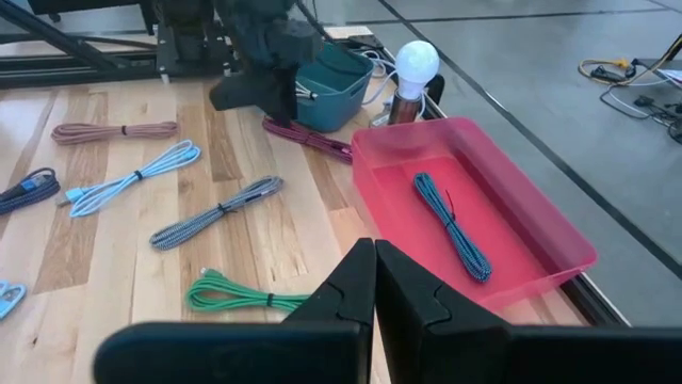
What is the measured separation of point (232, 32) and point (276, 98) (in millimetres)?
92

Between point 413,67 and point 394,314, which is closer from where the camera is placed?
point 394,314

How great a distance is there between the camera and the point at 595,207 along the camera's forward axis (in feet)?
5.886

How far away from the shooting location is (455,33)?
322.2cm

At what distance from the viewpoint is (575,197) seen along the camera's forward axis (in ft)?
6.010

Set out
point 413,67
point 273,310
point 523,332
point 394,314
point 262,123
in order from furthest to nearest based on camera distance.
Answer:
point 262,123, point 413,67, point 273,310, point 394,314, point 523,332

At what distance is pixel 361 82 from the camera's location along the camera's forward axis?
526 mm

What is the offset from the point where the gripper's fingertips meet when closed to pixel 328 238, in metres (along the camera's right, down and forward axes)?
(-0.026, 0.035, 0.301)

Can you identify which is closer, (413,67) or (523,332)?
(523,332)

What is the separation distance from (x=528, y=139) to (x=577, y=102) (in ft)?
2.451

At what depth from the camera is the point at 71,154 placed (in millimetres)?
467

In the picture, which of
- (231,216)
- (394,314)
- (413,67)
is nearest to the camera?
(394,314)

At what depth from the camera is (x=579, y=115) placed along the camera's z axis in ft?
7.918

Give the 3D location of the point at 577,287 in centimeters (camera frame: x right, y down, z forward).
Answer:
(25.9, 10.3, 37.8)

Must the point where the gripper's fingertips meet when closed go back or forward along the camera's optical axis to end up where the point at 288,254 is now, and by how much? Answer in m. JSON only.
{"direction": "forward", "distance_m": 0.281}

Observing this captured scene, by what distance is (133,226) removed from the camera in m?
0.396

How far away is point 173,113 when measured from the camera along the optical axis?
1.795 ft

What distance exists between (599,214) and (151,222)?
2.053 metres

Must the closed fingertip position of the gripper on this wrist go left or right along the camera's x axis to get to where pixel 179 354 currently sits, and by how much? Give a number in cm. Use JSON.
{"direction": "left", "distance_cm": 2.7}

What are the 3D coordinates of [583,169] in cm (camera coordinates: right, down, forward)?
(140.8, -14.1, 200.4)

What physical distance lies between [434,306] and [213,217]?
1.253 ft

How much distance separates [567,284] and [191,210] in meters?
0.444

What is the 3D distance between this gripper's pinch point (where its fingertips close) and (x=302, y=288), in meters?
0.273

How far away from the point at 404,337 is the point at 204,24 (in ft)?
2.217

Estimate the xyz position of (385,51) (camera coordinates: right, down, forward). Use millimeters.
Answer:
(92, -296, 725)

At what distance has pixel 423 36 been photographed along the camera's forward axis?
10.230 feet

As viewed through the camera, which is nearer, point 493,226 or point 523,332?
point 523,332
